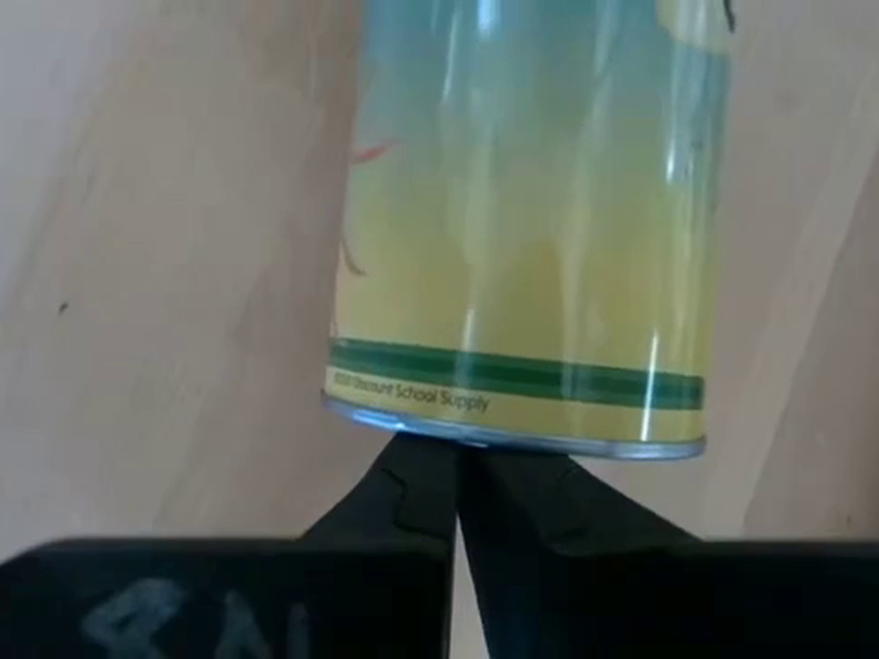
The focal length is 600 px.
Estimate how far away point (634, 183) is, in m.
0.08
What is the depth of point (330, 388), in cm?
9.9
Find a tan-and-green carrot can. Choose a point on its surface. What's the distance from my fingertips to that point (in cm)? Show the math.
Where the fingertips would meet: at (448, 426), depth: about 10.9 cm
Tan-and-green carrot can: at (520, 326), depth: about 8.2 cm
Ahead = object depth - fingertip depth = 8.2 - 10.9 = -2.7 cm
Right of the fingertips: about 0.8 cm
Down from the fingertips: about -1.8 cm
Straight-line distance = sqrt(ahead^2 + right^2 + down^2) = sqrt((-2.7)^2 + 0.8^2 + (-1.8)^2) = 3.3 cm
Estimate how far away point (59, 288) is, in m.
0.13
